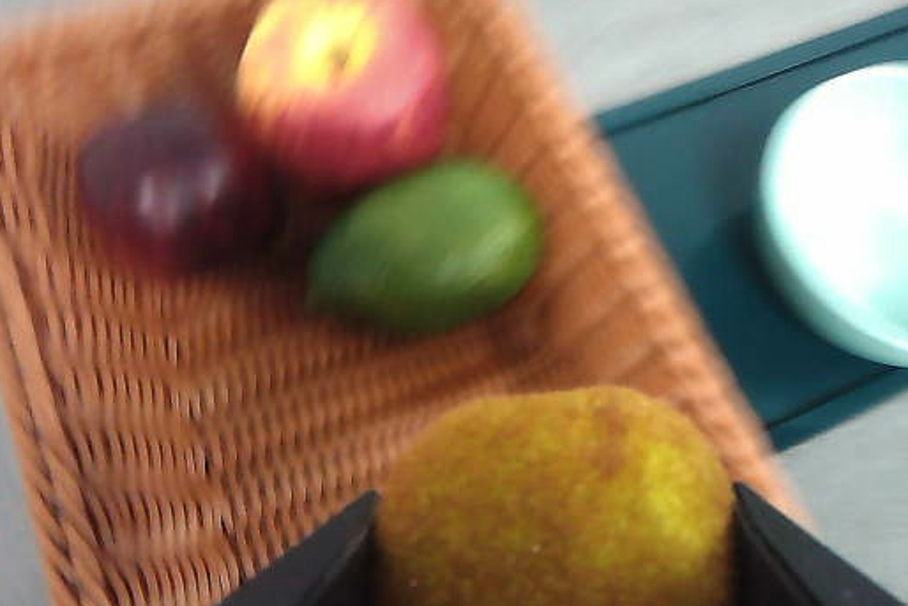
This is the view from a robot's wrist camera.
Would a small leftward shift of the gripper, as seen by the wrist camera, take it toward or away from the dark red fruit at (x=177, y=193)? toward
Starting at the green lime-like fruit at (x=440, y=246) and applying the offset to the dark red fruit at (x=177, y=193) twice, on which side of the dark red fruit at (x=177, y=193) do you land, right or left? left
